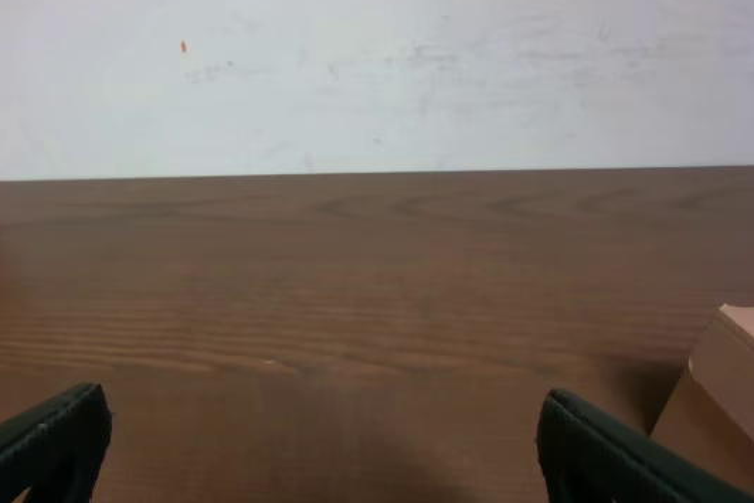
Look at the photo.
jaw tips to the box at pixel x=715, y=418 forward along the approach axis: 91 millimetres
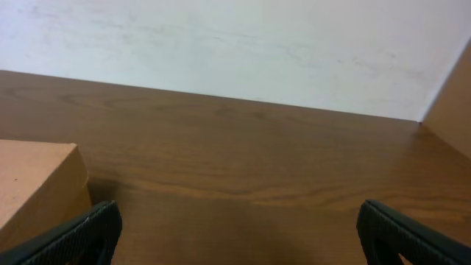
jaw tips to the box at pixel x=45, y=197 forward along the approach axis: 72 millimetres
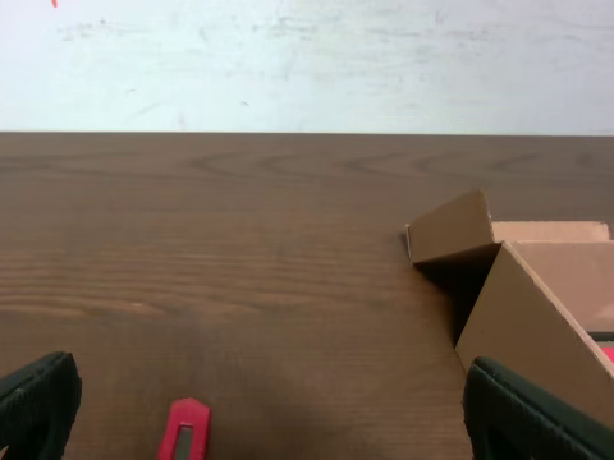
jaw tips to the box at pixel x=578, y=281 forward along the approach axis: 155 millimetres
